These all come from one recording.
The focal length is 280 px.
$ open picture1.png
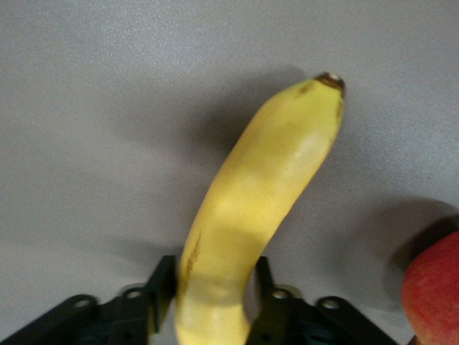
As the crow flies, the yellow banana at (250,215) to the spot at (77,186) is 0.102 m.
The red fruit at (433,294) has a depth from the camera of 0.134 m.
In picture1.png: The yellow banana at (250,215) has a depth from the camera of 0.120 m.
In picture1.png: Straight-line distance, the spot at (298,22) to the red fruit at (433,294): 0.146 m.
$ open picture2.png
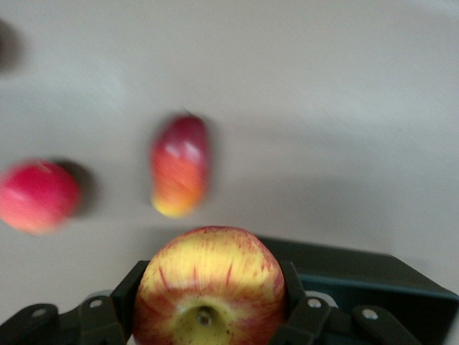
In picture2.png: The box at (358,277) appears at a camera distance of 0.308 m.
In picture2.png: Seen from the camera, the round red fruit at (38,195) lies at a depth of 0.287 m.
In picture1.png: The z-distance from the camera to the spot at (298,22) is 0.131 m.
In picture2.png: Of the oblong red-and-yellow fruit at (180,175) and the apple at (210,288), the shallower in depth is the apple.
